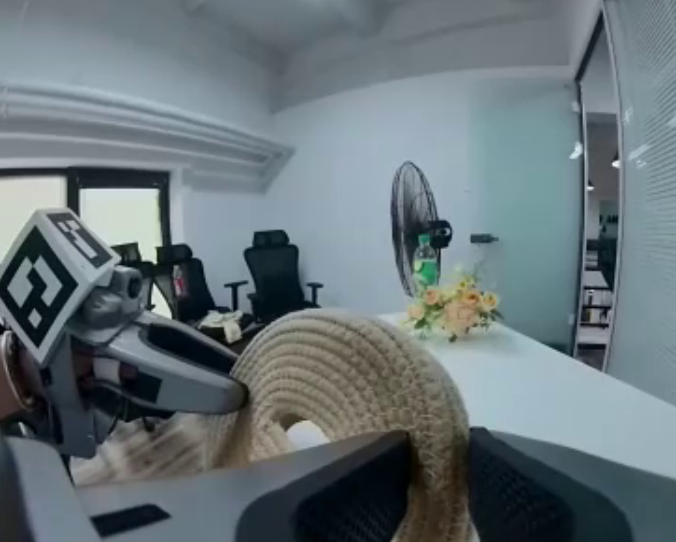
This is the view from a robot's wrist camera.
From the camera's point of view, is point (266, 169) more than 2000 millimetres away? yes
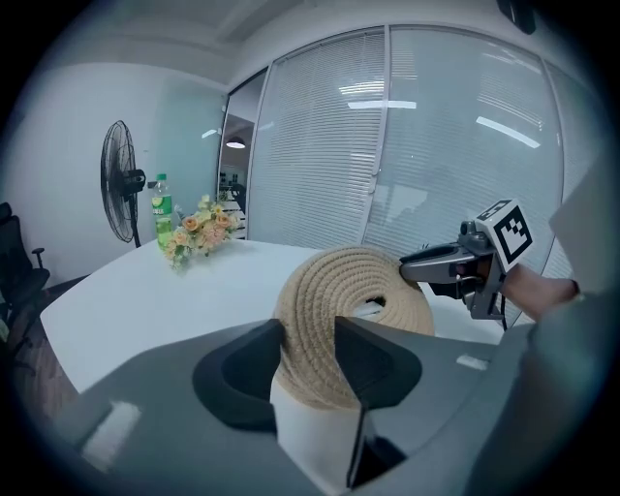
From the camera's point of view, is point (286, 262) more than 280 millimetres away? yes
